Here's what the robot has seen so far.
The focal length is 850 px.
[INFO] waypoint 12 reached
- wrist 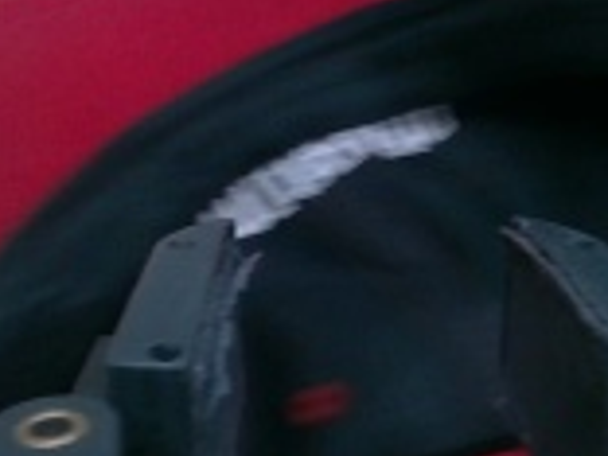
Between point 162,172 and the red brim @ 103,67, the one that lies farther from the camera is the red brim @ 103,67.
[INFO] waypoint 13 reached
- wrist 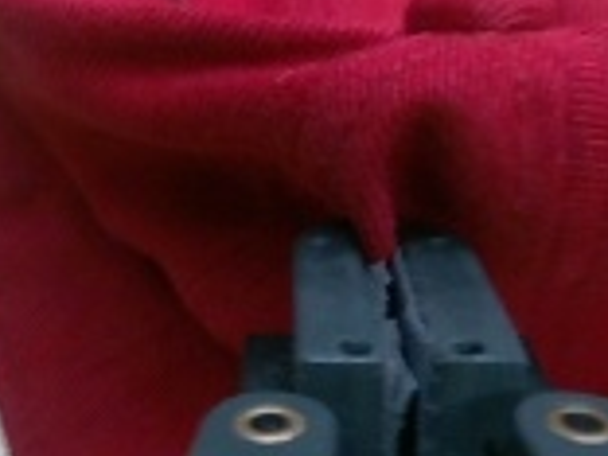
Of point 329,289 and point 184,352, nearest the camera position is point 329,289.
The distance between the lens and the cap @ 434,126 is 100 mm.
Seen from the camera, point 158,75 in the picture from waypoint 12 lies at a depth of 237 mm.
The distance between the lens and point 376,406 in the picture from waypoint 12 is 188 mm.
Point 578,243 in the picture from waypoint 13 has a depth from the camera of 101 mm.
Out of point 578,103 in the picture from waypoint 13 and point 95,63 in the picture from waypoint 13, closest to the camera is point 578,103 in the picture from waypoint 13.
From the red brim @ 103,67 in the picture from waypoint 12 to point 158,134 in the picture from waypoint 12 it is 41 mm.
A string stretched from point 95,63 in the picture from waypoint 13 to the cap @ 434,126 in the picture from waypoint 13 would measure 51 mm.
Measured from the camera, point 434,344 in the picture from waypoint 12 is 198 mm away.
